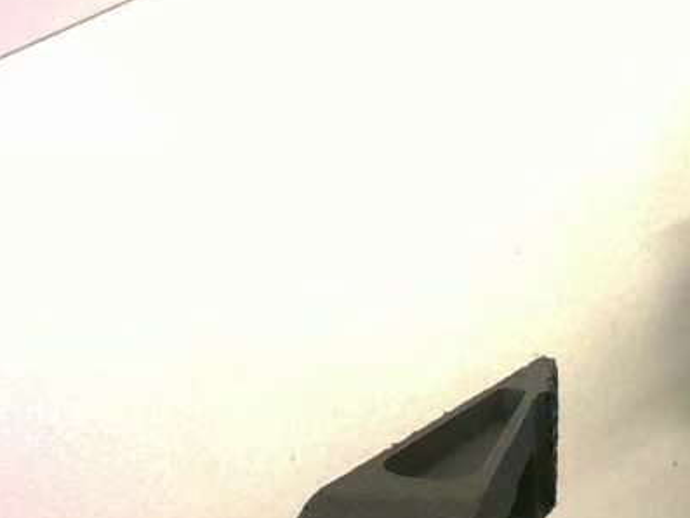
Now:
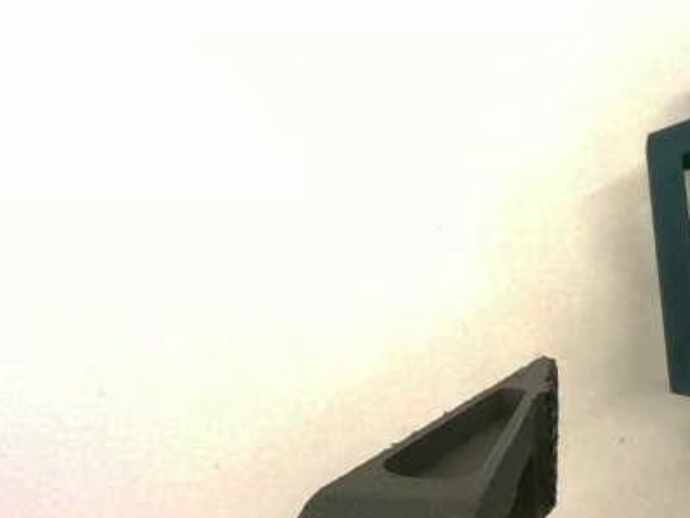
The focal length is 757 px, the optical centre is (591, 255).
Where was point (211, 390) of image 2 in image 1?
[295, 386]
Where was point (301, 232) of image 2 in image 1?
[390, 246]
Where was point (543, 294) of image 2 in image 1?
[609, 320]
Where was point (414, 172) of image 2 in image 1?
[498, 200]
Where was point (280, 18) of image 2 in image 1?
[387, 53]
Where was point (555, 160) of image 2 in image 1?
[628, 198]
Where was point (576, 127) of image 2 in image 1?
[649, 169]
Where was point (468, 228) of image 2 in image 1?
[544, 254]
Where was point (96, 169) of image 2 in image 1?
[209, 177]
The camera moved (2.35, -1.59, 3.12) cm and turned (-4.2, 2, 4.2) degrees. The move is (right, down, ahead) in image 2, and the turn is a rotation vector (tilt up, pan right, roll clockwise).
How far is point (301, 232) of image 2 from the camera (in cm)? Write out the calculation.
Same point in image 1: (390, 246)
Lens distortion: small
Without the rotation = (390, 246) rotated by (4.2, -2, -4.2) degrees = (359, 206)
Parallax in x = 359 - 301 = 58 px
Pixels from centre = 359 - 591 = -232 px
Depth = (focal length * move right - pixels from centre * move ahead) / parallax = (757 * 2.35 - (-232) * 3.12) / 58 = (1778.95 - (-723.84)) / 58 = 2502.79 / 58 = 43.2 cm
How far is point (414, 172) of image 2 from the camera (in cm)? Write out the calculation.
Same point in image 1: (498, 200)
Lens distortion: small
Without the rotation = (498, 200) rotated by (4.2, -2, -4.2) degrees = (464, 151)
Parallax in x = 464 - 414 = 50 px
Pixels from centre = 464 - 591 = -127 px
Depth = (focal length * move right - pixels from centre * move ahead) / parallax = (757 * 2.35 - (-127) * 3.12) / 50 = (1778.95 - (-396.24)) / 50 = 2175.19 / 50 = 43.5 cm
